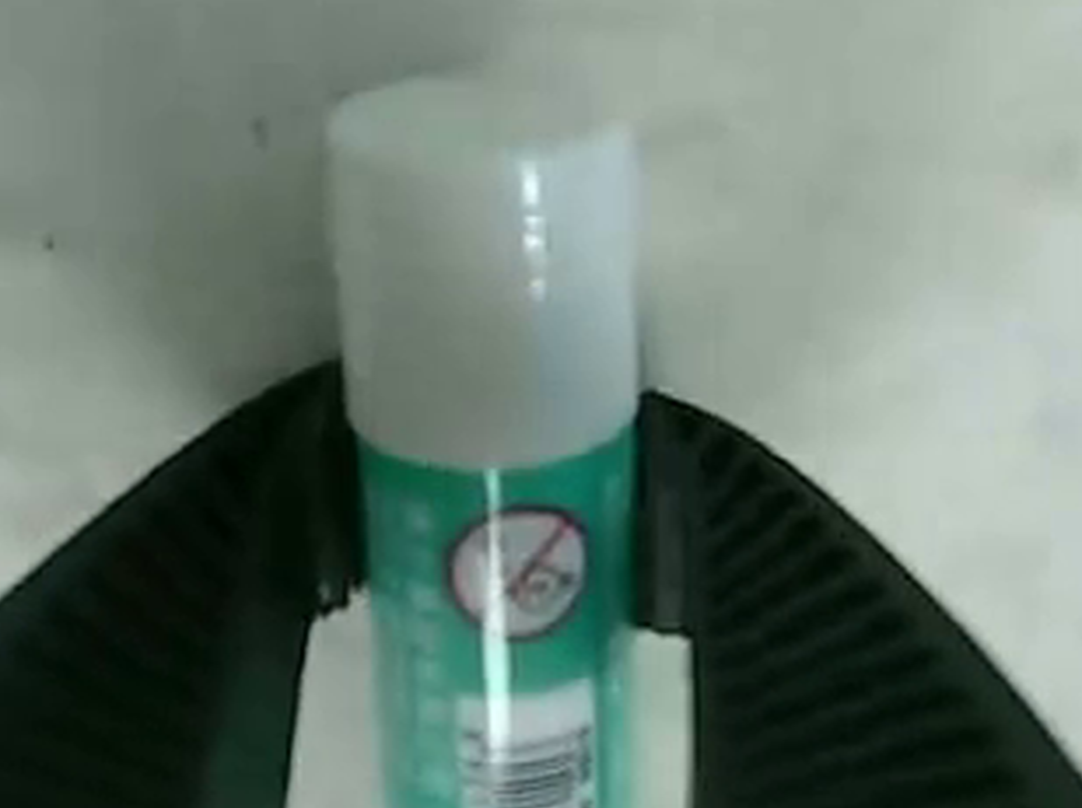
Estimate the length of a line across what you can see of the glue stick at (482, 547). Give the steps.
True size ≈ 2.0 cm
Edges: (367, 549), (626, 545)
Size in the image = sqrt((626 - 367)^2 + (549 - 545)^2) = 259 px
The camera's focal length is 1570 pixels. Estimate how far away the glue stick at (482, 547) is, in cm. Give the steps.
Depth = focal length * true size / size in the image = 1570 * 2.0 / 259 = 12.1 cm
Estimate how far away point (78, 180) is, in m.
0.131
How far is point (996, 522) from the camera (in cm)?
14.7
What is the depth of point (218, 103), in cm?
13.0
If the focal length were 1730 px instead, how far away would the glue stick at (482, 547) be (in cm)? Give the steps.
Depth = focal length * true size / size in the image = 1730 * 2.0 / 259 = 13.4 cm
